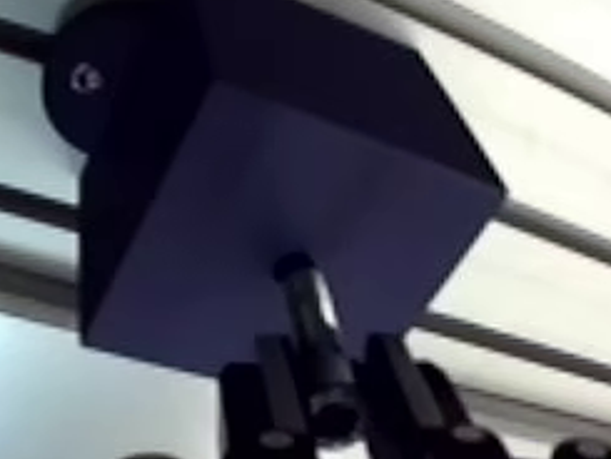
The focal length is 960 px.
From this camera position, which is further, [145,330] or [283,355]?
[145,330]

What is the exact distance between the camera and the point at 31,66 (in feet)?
0.809

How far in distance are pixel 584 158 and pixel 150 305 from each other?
160 mm

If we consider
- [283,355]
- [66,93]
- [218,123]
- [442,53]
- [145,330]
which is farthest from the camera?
[442,53]

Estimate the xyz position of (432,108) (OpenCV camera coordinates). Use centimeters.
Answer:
(3.1, -3.0, 23.3)

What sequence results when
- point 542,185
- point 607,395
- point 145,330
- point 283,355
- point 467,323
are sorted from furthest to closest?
point 607,395 > point 467,323 > point 542,185 > point 145,330 > point 283,355

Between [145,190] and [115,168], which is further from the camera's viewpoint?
[115,168]

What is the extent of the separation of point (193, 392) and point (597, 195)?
0.153 m

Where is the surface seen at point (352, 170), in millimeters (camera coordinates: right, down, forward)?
(10, -12, 203)

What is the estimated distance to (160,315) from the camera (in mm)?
216

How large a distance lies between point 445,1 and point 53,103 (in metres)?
0.113

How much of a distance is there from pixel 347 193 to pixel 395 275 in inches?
1.08

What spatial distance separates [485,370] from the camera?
35.7 centimetres

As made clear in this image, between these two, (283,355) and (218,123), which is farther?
(218,123)

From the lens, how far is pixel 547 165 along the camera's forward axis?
30.2 cm

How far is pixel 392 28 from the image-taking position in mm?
262

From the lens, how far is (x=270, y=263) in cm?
21.4

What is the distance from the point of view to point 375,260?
21.9 cm

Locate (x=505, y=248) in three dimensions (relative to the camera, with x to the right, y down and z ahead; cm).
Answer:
(6.7, 0.6, 31.9)

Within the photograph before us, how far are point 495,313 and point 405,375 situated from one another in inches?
7.23

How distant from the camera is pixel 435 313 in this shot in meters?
0.337

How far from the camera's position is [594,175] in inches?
12.14
